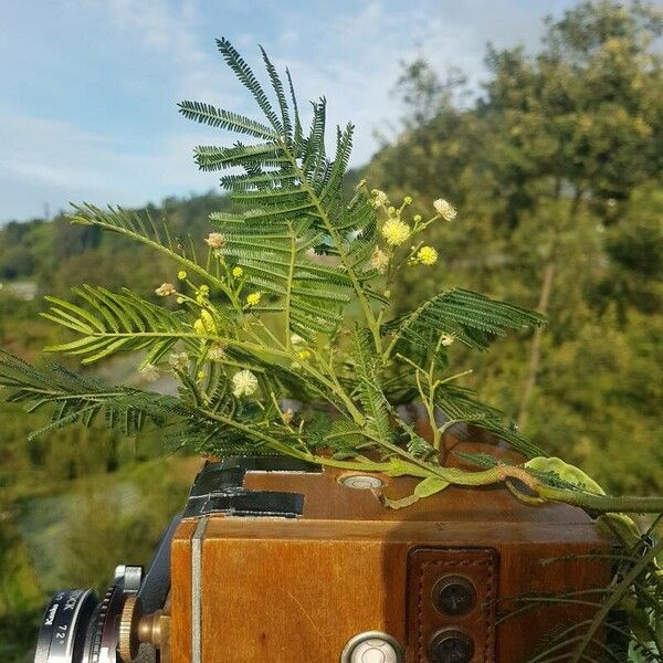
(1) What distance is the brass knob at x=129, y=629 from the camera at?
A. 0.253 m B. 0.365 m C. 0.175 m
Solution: B
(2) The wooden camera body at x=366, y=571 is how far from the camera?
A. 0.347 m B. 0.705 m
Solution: A
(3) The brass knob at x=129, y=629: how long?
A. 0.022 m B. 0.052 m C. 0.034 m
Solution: A
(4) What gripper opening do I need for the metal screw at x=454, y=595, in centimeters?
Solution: 1.3 cm.
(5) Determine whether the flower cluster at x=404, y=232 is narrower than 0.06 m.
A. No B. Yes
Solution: B
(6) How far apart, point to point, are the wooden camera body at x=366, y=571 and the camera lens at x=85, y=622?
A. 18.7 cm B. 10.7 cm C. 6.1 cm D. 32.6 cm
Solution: B
